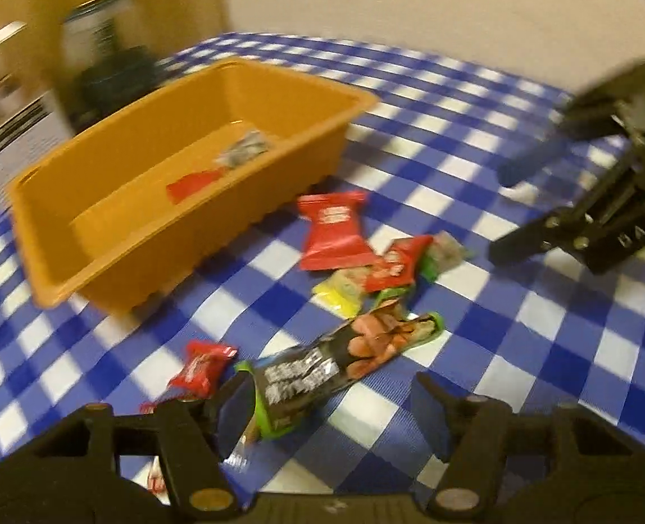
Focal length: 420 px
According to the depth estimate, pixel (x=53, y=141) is 0.422 meters from the camera.
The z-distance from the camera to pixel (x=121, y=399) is 0.228 meters.
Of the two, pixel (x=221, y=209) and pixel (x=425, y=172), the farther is pixel (x=425, y=172).
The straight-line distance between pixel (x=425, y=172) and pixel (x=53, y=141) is 0.431 meters.
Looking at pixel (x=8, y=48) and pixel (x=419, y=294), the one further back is pixel (x=8, y=48).
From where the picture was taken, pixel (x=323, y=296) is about 0.258 meters away.
